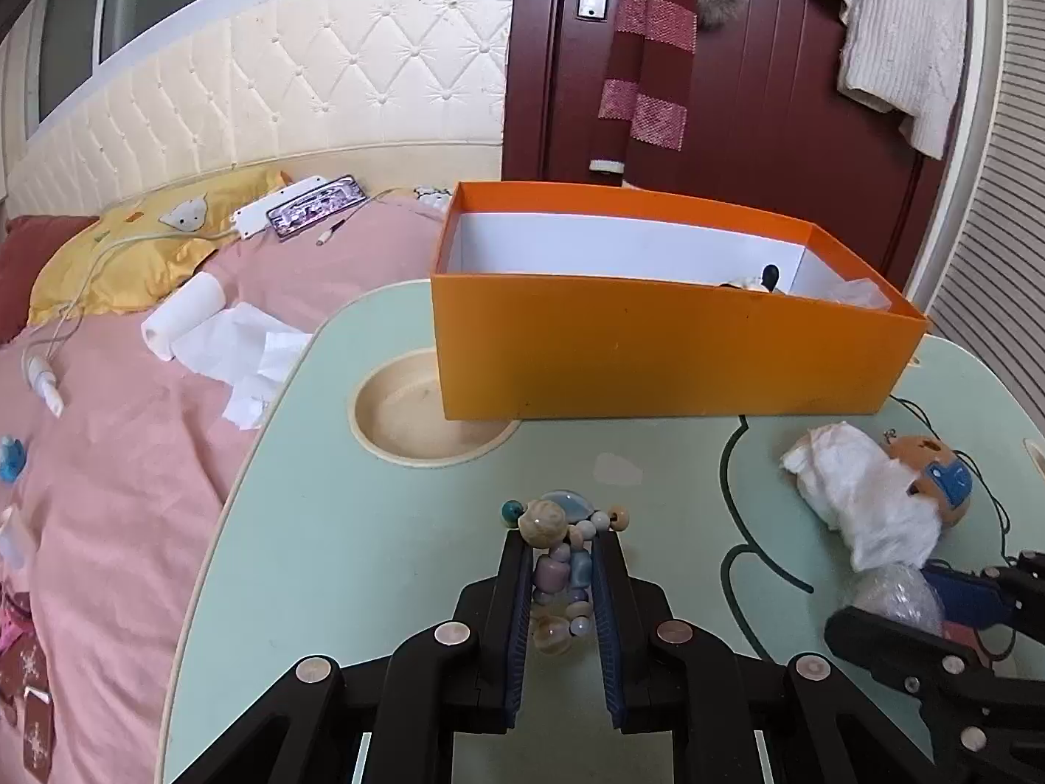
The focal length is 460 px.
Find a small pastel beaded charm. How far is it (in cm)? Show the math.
Location: (541, 524)
Edge pixels: (529, 544), (556, 504)
Span in pixels = sqrt((556 - 529)**2 + (544 - 504)**2) = 48 px
Actual span ~ 1.2 cm
Distance = focal length * actual span / span in pixels = 460 * 1.2 / 48 = 11.5 cm
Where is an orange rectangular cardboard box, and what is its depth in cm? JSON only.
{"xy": [578, 301], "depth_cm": 14.7}
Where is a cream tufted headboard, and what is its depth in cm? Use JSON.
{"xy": [381, 71], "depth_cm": 51.5}
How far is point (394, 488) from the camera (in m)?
0.161
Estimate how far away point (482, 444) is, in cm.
18.1
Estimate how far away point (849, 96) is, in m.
0.464
